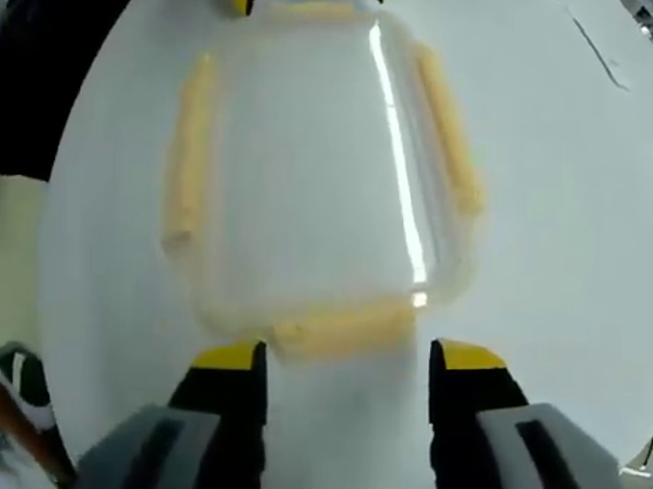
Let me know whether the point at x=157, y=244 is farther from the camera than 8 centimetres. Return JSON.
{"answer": true}
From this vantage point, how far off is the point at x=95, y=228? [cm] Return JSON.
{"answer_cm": 14.1}
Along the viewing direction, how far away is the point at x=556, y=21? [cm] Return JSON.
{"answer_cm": 20.6}
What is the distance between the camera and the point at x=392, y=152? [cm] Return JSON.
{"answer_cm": 15.3}
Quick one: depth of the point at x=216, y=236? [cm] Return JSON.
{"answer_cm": 14.0}
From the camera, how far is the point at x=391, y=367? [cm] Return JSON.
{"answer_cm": 13.5}
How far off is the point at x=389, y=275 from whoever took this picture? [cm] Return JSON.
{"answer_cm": 14.1}
